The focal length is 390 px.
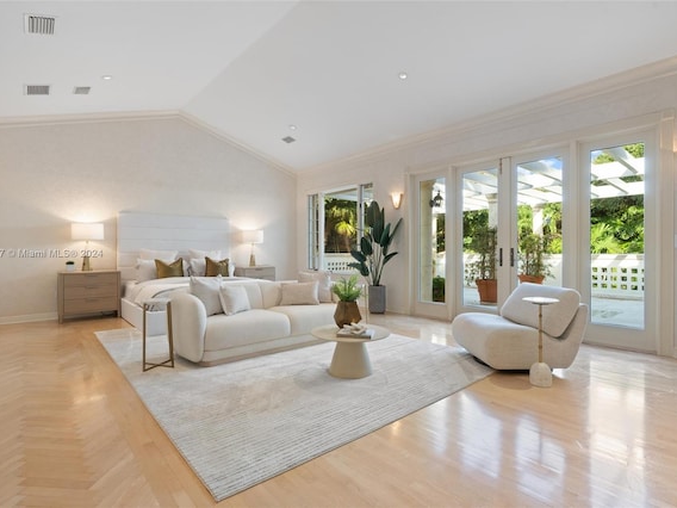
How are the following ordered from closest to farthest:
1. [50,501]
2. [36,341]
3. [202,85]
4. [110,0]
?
[50,501] → [110,0] → [36,341] → [202,85]

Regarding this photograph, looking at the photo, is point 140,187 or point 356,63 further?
point 140,187

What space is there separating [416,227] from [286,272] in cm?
320

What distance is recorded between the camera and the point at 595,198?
4.24 metres

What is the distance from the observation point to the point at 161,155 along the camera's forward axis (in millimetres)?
6548

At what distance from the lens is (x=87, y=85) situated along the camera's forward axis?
185 inches

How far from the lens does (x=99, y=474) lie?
175 centimetres

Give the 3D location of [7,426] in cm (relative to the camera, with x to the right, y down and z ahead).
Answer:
(-193, 100, 221)

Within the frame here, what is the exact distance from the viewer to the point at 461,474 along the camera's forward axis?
180cm

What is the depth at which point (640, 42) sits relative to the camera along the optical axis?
3.47 m

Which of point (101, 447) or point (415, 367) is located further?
point (415, 367)

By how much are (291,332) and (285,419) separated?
5.20 feet

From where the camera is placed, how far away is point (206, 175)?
7.07 m

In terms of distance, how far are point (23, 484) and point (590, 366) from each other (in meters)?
4.04

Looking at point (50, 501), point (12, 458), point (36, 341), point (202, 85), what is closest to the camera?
point (50, 501)

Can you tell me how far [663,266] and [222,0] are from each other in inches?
192

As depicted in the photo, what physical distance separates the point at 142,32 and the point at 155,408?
352 cm

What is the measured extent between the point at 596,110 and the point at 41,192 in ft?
23.6

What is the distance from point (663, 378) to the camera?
3.14 m

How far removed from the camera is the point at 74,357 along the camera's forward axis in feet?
12.0

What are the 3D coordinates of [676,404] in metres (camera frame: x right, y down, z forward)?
(2.25, 1.01, 2.62)

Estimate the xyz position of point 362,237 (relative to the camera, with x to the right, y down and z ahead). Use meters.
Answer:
(0.39, -0.26, 6.27)

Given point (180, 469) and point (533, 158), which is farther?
point (533, 158)
